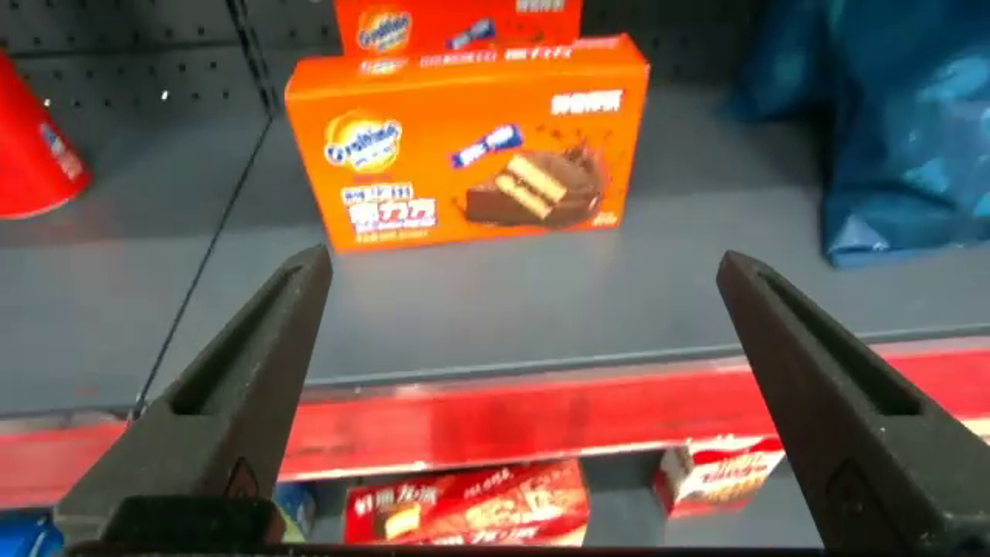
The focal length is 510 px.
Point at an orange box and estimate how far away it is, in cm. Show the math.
Position in the image: (466, 146)
Edge pixels: (302, 157), (636, 132)
Size in the image = √((636 − 302)² + (157 − 132)²) = 335 px
Real size ≈ 17.2 cm
Depth = focal length × real size / size in the image = 510 × 17.2 / 335 = 26.2 cm
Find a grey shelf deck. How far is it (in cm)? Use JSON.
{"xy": [101, 260], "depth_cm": 30.8}
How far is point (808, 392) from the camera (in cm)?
9.0
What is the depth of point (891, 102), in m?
0.27
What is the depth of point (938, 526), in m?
0.06
